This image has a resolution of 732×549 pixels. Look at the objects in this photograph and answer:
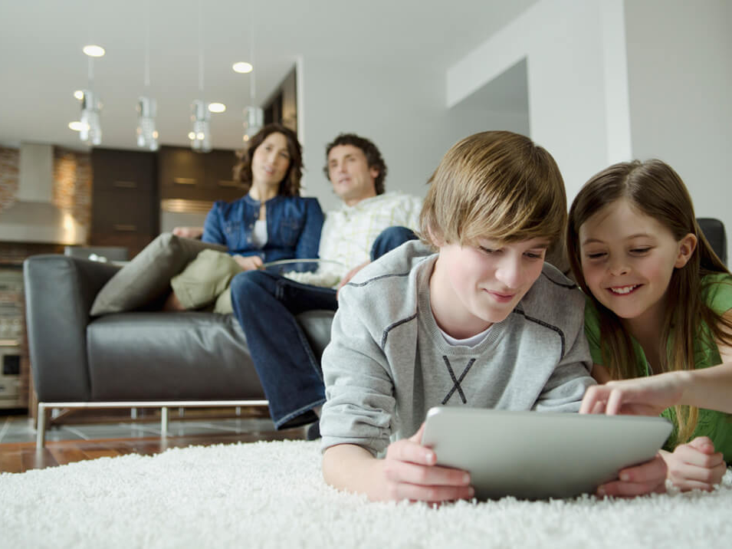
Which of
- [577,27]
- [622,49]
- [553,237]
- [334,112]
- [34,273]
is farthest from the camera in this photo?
[334,112]

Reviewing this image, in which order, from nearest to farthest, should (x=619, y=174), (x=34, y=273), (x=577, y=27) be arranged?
(x=619, y=174) → (x=34, y=273) → (x=577, y=27)

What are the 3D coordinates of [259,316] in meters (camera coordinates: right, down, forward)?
(-0.33, 0.13, 2.17)

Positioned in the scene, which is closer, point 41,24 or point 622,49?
point 622,49

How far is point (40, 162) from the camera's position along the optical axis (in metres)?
7.90

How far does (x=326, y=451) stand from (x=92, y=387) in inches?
63.5

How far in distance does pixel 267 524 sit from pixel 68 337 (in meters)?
1.84

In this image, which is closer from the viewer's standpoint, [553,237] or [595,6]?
[553,237]

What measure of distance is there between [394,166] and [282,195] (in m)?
2.81

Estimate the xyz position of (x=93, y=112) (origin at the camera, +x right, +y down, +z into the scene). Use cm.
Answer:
(-161, -95, 418)

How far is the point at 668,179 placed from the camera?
1.19m

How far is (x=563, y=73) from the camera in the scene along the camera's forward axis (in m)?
4.58

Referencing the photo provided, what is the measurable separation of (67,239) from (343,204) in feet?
19.3

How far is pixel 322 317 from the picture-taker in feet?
7.50

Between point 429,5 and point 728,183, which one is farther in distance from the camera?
point 429,5

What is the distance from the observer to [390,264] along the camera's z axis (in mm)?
1133

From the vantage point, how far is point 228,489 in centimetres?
114

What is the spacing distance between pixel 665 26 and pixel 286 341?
2869 mm

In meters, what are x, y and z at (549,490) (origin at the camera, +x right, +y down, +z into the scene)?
(0.23, 0.27, 0.88)

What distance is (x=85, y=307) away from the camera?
2.46 m

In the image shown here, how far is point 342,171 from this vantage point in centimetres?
294

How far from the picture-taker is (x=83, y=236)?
8.11m

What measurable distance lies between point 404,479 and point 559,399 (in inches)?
13.7
